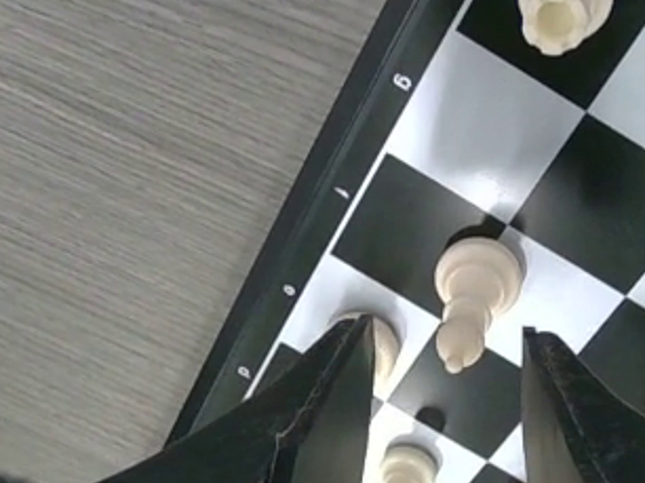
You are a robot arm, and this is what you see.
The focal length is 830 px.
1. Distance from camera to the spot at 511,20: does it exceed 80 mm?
Yep
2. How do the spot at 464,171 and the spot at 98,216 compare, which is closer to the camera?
The spot at 464,171
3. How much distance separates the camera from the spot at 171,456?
90 mm
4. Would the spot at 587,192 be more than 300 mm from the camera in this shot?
Nope
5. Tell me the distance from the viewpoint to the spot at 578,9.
129 mm
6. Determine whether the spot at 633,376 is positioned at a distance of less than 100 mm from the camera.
Nope
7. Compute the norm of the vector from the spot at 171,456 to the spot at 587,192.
113 mm
